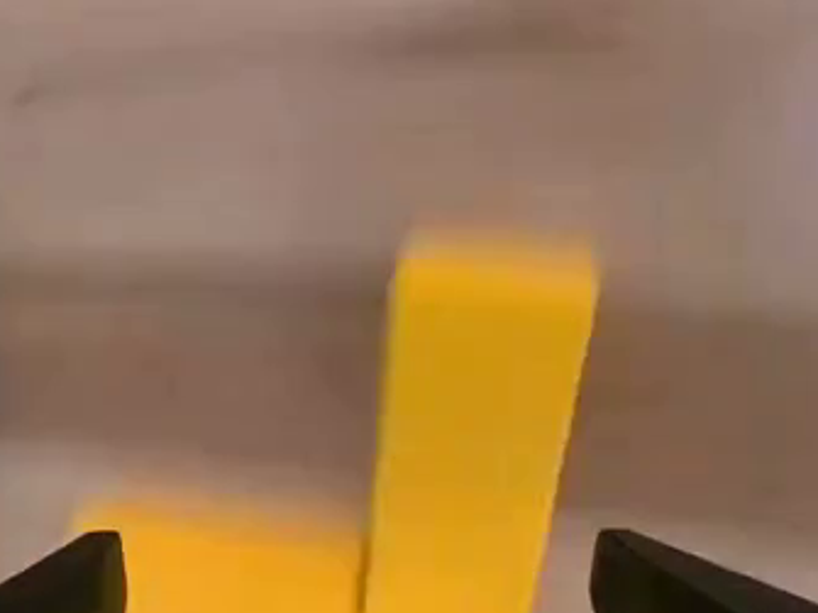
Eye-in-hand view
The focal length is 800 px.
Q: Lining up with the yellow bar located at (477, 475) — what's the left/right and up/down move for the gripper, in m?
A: Correction is 0.019 meters right and 0.002 meters up.
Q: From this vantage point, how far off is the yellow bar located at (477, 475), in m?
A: Around 0.131 meters.
